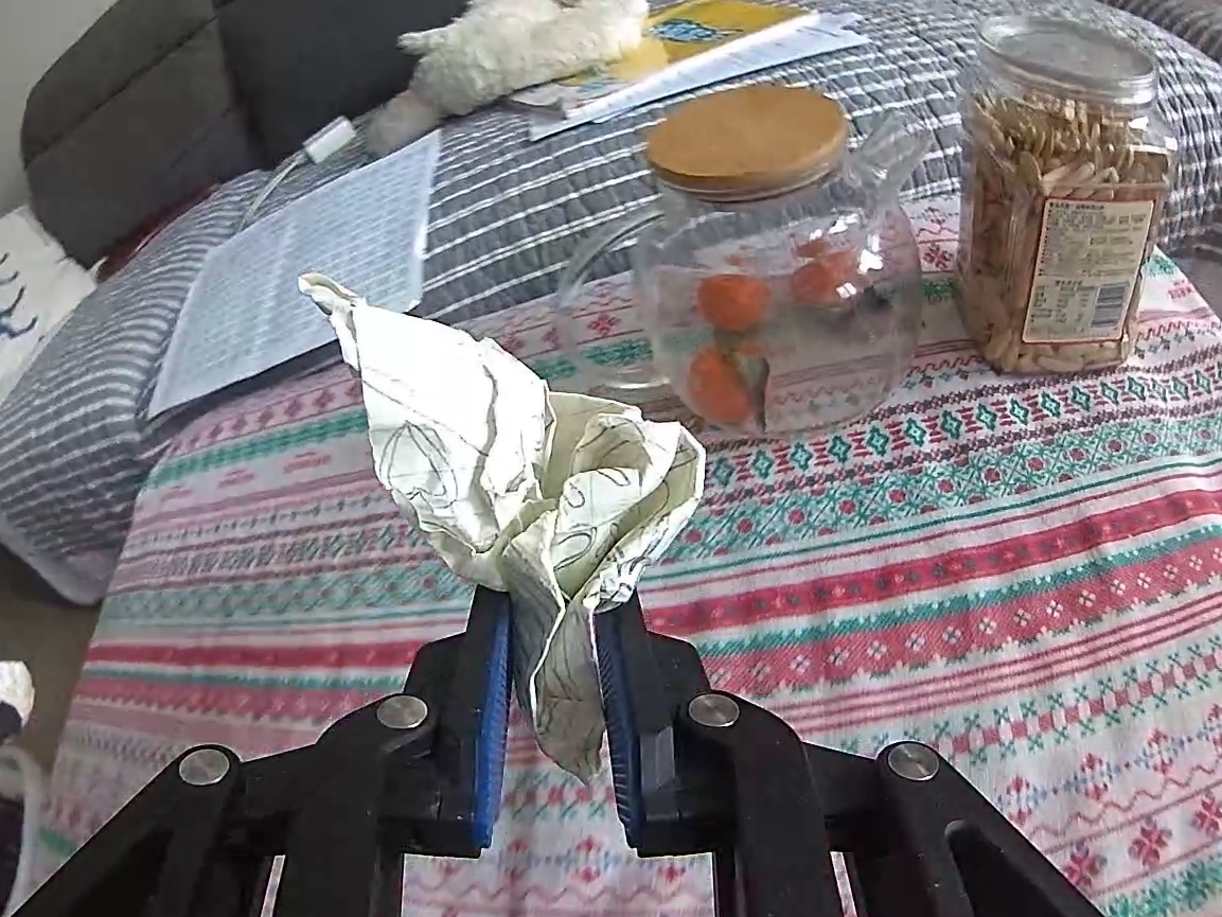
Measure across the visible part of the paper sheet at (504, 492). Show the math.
Actual size ≈ 4.3 cm
Edges: (428, 538), (638, 412)
Apparent size = sqrt((638 - 428)^2 + (538 - 412)^2) = 245 px
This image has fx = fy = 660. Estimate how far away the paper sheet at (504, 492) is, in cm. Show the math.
Distance = focal length * actual size / apparent size = 660 * 4.3 / 245 = 11.6 cm
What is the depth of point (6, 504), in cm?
65.8
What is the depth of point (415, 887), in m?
0.21
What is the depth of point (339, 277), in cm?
45.5
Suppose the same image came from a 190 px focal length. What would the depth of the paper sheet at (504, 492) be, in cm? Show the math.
Distance = focal length * actual size / apparent size = 190 * 4.3 / 245 = 3.3 cm
